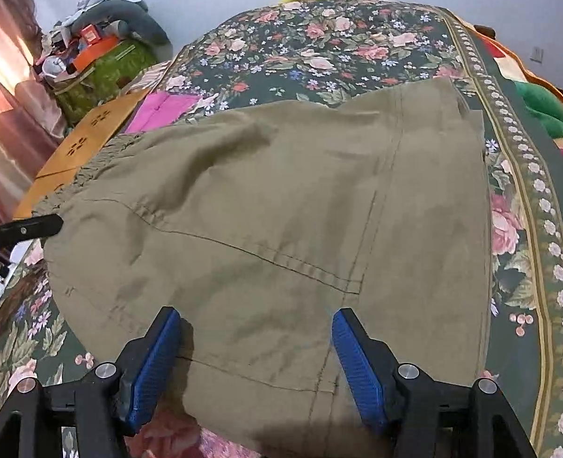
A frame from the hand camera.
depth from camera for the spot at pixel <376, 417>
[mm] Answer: Its depth is about 63 millimeters.
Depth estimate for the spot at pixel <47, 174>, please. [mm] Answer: Maybe 645 millimeters.
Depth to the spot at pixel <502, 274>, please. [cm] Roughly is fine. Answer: About 14 centimeters from the camera.
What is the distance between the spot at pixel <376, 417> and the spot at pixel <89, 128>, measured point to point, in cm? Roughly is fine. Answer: Just about 99 centimeters.
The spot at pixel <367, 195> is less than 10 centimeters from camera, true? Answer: No.
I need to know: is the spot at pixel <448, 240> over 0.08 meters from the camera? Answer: Yes.
